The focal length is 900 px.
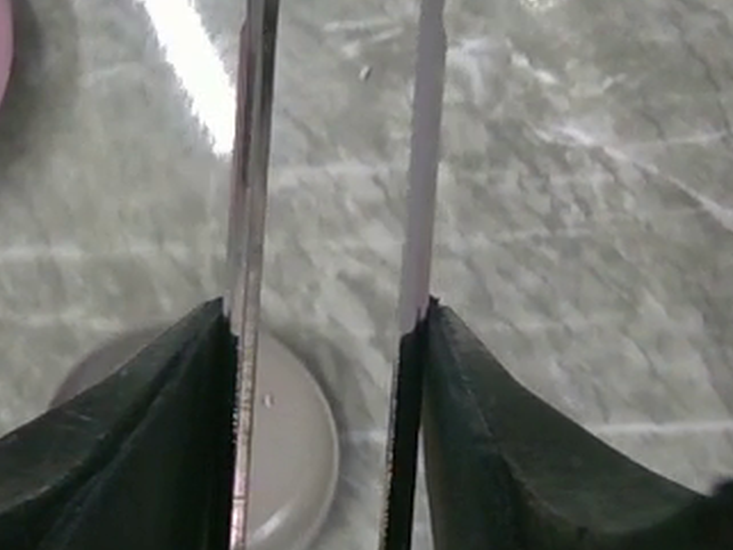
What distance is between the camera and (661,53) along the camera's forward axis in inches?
12.35

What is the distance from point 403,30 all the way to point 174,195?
0.359 ft

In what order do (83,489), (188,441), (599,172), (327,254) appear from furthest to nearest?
(327,254) → (599,172) → (188,441) → (83,489)

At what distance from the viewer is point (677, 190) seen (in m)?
0.321

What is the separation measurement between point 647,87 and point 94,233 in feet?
0.720

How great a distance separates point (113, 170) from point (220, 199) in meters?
0.046

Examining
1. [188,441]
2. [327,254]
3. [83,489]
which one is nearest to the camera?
[83,489]

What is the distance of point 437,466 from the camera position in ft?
0.373

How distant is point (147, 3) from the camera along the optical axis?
0.340 m

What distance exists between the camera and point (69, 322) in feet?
1.212

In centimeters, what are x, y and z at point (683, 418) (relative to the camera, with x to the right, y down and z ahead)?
(11.7, 5.2, 33.5)

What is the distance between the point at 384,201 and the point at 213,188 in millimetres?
67

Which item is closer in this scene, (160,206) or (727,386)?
(727,386)

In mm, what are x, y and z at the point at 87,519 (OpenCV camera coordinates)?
(-22, 20, 73)

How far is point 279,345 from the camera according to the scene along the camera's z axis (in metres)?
0.353

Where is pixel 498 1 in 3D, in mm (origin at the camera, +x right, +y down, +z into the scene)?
(48, -99, 319)

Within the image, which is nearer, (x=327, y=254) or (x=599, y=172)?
(x=599, y=172)

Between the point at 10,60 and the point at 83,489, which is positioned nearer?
the point at 83,489

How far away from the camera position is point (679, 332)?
13.00 inches

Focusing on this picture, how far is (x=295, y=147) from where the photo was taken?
34.1cm

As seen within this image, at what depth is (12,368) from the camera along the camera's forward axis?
37.7 centimetres

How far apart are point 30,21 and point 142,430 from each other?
0.303m

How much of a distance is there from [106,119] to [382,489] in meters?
0.182
